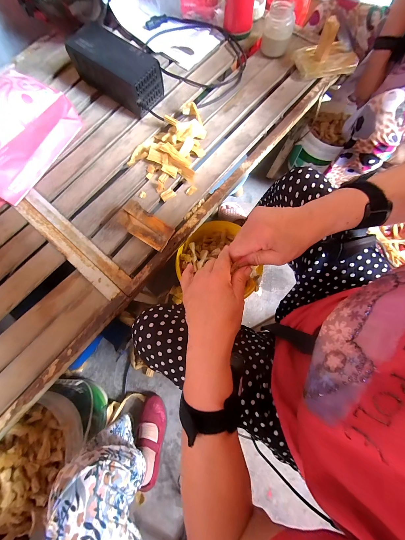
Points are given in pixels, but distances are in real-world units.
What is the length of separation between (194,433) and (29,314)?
1.460 ft

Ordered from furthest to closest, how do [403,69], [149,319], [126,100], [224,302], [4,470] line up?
[403,69] → [126,100] → [4,470] → [149,319] → [224,302]

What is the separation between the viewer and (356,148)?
634mm

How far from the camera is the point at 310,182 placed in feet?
1.358

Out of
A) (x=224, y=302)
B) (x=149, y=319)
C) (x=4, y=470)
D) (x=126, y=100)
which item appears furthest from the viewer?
(x=126, y=100)

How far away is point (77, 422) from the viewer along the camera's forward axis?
1.745 feet

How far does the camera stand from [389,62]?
0.656m

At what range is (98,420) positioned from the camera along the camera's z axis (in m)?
0.698

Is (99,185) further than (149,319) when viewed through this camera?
Yes

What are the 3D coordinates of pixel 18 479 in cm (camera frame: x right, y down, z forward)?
(-37.0, 42.1, 42.3)

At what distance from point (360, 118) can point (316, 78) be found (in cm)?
16.1

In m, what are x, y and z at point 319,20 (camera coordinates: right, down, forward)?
(0.363, -0.772, 0.651)

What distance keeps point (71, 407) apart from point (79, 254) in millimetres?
405

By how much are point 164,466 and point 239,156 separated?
98.9cm

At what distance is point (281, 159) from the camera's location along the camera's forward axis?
88.7 centimetres

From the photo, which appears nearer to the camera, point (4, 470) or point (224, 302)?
point (224, 302)

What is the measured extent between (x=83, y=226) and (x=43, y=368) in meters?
0.318

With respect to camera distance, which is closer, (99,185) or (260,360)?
(260,360)

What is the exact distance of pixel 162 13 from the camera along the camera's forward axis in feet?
1.987

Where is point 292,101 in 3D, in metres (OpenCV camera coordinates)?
(0.242, -0.454, 0.565)

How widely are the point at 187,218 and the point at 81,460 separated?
49.5 cm

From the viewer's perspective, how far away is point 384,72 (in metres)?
0.683

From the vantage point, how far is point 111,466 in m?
0.359
